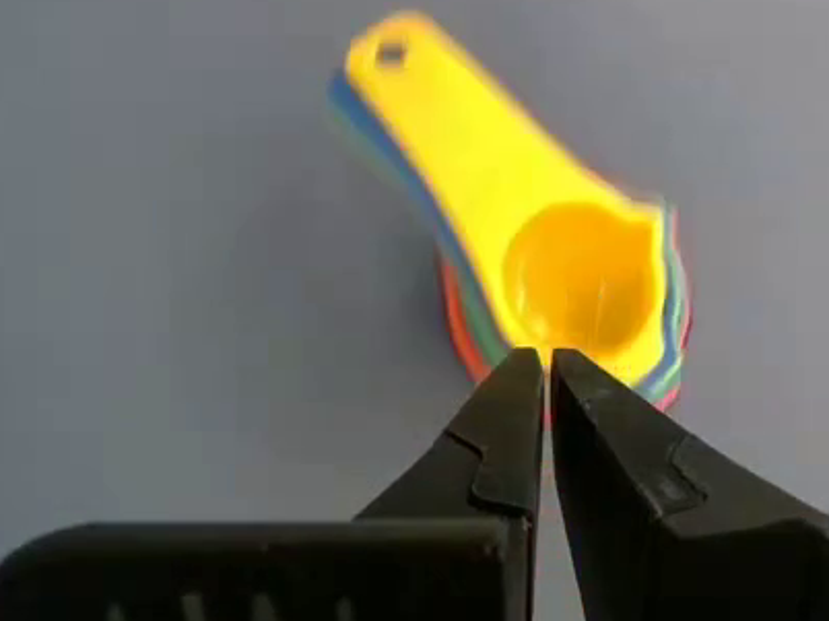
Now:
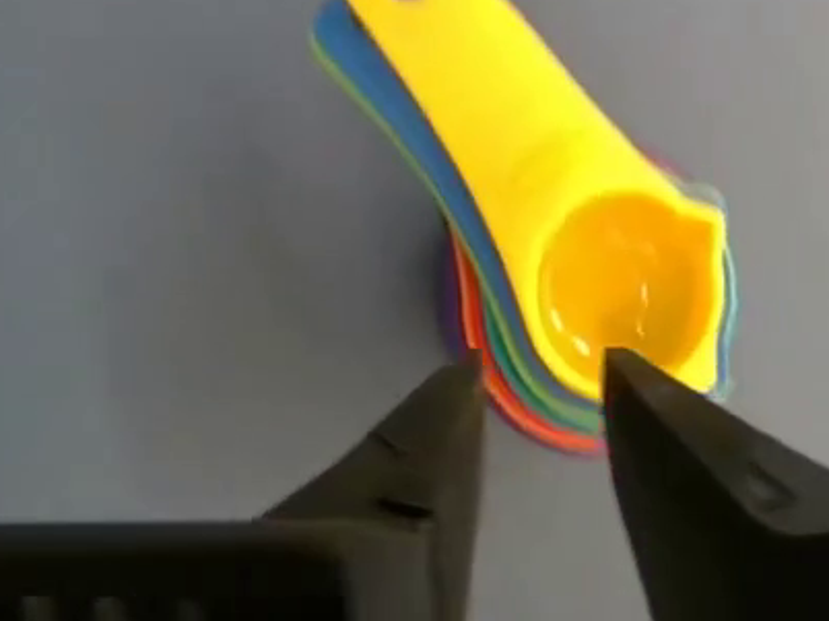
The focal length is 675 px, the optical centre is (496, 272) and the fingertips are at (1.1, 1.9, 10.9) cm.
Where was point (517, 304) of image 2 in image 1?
[486, 294]
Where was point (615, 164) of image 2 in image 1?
[564, 181]
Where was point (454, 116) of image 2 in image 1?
[433, 153]
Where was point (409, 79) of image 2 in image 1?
[394, 126]
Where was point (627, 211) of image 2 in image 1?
[578, 219]
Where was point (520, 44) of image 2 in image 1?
[483, 95]
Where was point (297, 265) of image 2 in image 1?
[329, 297]
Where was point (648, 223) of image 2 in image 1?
[596, 228]
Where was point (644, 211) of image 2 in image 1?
[592, 218]
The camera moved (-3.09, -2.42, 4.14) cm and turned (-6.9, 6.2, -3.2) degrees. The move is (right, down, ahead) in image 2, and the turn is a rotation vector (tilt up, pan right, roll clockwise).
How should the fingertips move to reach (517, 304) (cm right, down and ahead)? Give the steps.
Match in image 1: (486, 294)
Lens distortion: small
Without the rotation = (486, 294) rotated by (6.9, -6.2, 3.2) degrees = (413, 210)
Parallax in x = 413 - 517 = -104 px
Pixels from centre = 413 - 496 = -83 px
Depth = (focal length × move right - pixels from centre × move ahead) / parallax = (675 × (-3.09) - (-83) × 4.14) / (-104) = (-2085.75 - (-343.62)) / (-104) = -1742.13 / (-104) = 16.8 cm
Right of the camera = (x - centre x) × depth / focal length = (517 - 496) × 16.8 / 675 = 0.5 cm
Down from the camera = (y - centre y) × depth / focal length = (304 - 272) × 16.8 / 675 = 0.8 cm
Offset = (right, down, depth) - fingertips = (0.5, 0.8, 16.8) - (1.1, 1.9, 10.9) = (-0.6, -1.1, 5.9) cm
If I closed now, would that point be between the fingertips? no
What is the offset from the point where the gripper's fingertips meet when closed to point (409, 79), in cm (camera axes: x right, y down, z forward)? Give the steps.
Match in image 1: (394, 126)
Lens distortion: small
Without the rotation = (394, 126) rotated by (6.9, -6.2, 3.2) degrees = (324, 26)
Parallax in x = 324 - 409 = -85 px
Pixels from centre = 324 - 496 = -172 px
Depth = (focal length × move right - pixels from centre × move ahead) / parallax = (675 × (-3.09) - (-172) × 4.14) / (-85) = (-2085.75 - (-712.08)) / (-85) = -1373.67 / (-85) = 16.2 cm
Right of the camera = (x - centre x) × depth / focal length = (409 - 496) × 16.2 / 675 = -2.1 cm
Down from the camera = (y - centre y) × depth / focal length = (79 - 272) × 16.2 / 675 = -4.6 cm
Offset = (right, down, depth) - fingertips = (-2.1, -4.6, 16.2) - (1.1, 1.9, 10.9) = (-3.2, -6.5, 5.3) cm
If I closed now, would that point be between the fingertips? no
